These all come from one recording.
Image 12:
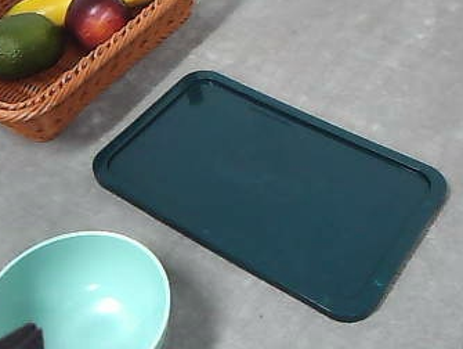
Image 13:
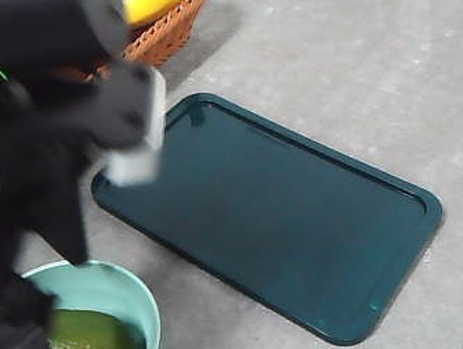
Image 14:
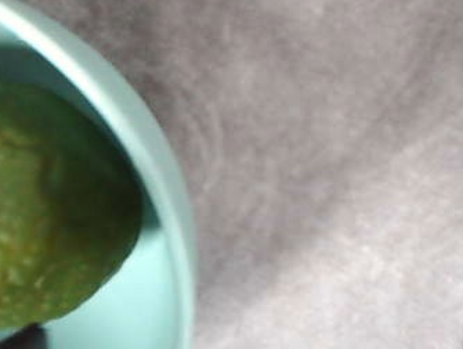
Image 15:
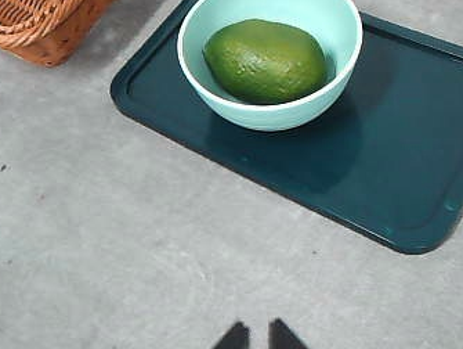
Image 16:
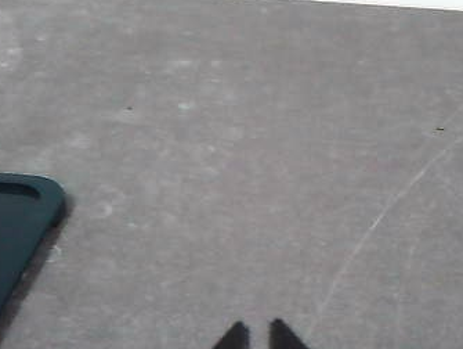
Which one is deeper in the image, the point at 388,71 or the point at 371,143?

the point at 388,71

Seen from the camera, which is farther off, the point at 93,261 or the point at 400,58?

the point at 400,58

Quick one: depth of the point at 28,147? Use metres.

0.400 m

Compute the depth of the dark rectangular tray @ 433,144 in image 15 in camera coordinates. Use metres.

0.410 m

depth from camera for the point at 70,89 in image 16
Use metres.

0.473 m

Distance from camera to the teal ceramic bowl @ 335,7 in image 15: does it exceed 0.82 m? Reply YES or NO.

NO

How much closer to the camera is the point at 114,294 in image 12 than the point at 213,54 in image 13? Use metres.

0.225 m

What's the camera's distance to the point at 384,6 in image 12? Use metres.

0.669 m

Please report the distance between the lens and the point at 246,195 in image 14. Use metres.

0.162 m

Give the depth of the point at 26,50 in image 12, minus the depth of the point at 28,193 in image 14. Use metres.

0.470 m

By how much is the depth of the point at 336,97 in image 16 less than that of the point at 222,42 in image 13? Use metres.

0.193 m

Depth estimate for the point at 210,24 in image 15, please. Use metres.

0.432 m

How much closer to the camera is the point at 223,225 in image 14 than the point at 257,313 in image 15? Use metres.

0.205 m

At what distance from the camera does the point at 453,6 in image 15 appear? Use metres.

0.474 m

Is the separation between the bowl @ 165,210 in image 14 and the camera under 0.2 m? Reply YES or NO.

YES

